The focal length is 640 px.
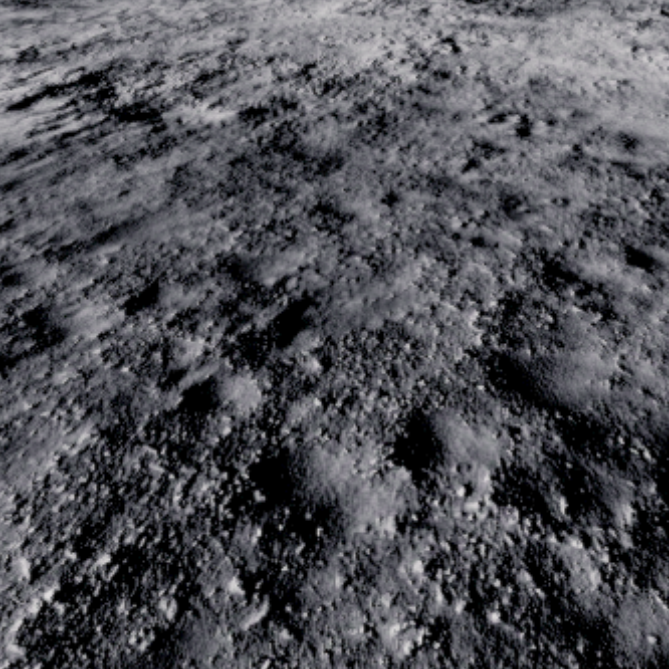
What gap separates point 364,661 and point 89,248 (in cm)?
734

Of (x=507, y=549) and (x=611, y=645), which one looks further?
(x=507, y=549)

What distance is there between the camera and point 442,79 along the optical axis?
1747 cm

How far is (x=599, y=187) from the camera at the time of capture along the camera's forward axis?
949cm

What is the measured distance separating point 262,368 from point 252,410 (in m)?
0.62

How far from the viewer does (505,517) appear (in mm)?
4260

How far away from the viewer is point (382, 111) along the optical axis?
15.2m

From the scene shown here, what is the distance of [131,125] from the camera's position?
16.6 meters

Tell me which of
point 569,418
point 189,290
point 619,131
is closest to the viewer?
point 569,418

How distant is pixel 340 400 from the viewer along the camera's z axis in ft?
18.4

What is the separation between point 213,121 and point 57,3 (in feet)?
172

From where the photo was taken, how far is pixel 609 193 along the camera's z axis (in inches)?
364

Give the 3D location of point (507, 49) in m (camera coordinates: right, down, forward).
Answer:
(5.83, -9.72, 20.12)

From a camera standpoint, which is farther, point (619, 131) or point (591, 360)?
point (619, 131)

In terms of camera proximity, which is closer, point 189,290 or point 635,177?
point 189,290

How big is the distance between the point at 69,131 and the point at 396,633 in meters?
16.0

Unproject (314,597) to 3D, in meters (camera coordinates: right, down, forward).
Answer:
(-0.07, 1.45, 3.98)

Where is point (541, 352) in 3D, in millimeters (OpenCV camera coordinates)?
(1922, 161, 5812)

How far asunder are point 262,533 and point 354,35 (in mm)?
25882

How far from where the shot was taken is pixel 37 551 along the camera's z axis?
4597mm

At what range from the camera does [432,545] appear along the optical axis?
4173 millimetres

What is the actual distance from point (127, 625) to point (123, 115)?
1637 cm

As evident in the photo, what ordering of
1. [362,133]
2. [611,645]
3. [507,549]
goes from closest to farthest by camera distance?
[611,645]
[507,549]
[362,133]
